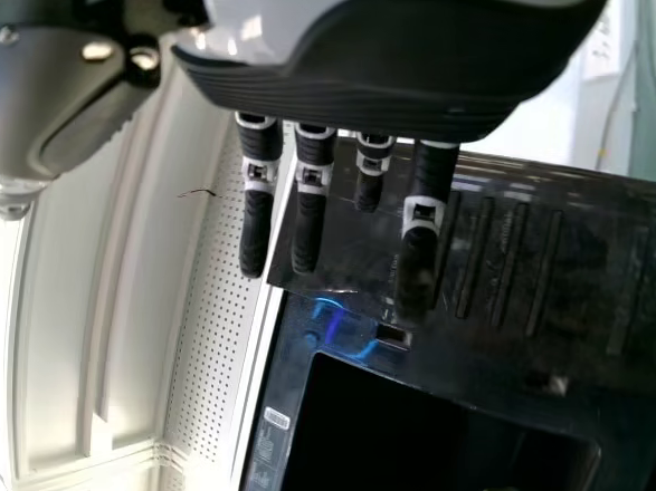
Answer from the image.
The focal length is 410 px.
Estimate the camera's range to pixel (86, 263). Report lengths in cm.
Looks like 83.7 cm.
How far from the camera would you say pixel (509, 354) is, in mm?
Maybe 186 mm.
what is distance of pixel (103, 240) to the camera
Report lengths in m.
I'd estimate 0.872 m.
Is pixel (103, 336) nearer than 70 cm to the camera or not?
no
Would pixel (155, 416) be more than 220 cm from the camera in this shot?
no
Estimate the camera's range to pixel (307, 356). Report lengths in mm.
About 271 mm.
